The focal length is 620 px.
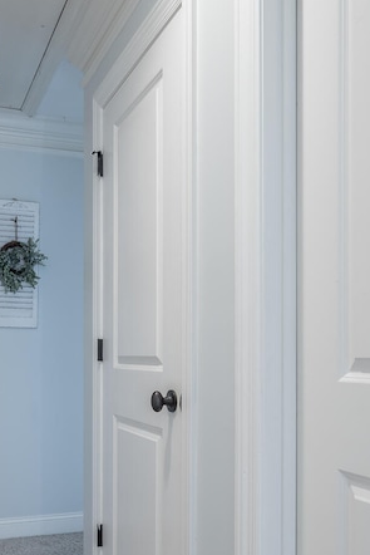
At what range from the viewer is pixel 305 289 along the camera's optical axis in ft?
4.27

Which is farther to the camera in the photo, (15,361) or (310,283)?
(15,361)

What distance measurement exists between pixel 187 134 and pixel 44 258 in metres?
1.84

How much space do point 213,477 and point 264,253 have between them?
0.55m

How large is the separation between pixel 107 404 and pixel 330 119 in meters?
1.36

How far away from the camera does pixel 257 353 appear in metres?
1.29

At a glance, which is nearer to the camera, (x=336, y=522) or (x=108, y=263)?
(x=336, y=522)

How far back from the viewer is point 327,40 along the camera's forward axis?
1.28 metres

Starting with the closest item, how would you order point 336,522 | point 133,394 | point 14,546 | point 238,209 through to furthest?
point 336,522 → point 238,209 → point 133,394 → point 14,546

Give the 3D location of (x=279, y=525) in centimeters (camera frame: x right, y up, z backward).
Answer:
(19, -51, -126)

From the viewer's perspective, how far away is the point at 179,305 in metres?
1.69

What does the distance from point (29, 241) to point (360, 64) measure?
2.43m

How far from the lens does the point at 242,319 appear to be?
133 centimetres

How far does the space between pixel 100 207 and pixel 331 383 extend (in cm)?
139

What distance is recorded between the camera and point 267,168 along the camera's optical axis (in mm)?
1332

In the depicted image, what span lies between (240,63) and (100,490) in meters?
1.58

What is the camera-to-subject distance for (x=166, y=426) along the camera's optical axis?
1.74 m

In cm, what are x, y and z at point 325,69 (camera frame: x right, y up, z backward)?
(26, 39, -128)

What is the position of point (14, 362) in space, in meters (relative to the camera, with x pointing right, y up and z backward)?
(-0.94, -0.47, -3.29)

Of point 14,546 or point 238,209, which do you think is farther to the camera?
point 14,546

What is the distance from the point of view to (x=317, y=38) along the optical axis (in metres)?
1.31

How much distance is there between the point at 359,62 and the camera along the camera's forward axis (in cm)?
120

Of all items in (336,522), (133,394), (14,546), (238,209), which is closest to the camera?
(336,522)
